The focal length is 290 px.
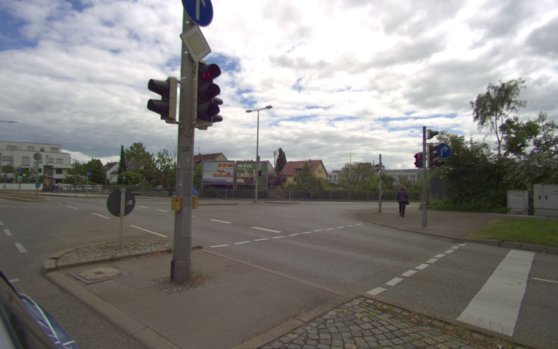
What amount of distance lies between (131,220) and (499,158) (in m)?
17.3

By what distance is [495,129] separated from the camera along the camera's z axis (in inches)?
617

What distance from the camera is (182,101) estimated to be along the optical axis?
168 inches

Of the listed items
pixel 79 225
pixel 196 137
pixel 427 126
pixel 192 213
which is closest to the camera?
pixel 196 137

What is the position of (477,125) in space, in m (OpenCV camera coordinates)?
(10.92, -2.50, 15.61)

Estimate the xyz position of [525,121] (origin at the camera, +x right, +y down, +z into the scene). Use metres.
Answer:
(12.77, -2.58, 14.78)

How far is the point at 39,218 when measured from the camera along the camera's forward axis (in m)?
10.9

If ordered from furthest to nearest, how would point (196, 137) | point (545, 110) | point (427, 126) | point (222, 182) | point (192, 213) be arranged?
point (222, 182)
point (545, 110)
point (192, 213)
point (427, 126)
point (196, 137)

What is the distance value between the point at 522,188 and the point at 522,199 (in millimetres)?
496

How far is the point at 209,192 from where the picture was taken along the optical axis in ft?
112

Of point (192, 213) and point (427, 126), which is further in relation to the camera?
point (192, 213)

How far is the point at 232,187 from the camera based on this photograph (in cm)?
3576

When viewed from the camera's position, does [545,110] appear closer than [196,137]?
No

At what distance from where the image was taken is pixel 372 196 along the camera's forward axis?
3646 centimetres

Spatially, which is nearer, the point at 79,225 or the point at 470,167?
the point at 79,225

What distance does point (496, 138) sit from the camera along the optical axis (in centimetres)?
1486

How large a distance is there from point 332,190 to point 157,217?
88.1 ft

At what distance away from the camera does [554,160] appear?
12.4m

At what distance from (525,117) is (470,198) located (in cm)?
476

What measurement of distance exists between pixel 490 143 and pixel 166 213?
53.4 ft

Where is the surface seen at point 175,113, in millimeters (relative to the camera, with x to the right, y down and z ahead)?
(-1419, -838, 4161)

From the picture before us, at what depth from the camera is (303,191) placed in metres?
35.5

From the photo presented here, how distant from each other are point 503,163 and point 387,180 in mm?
23818
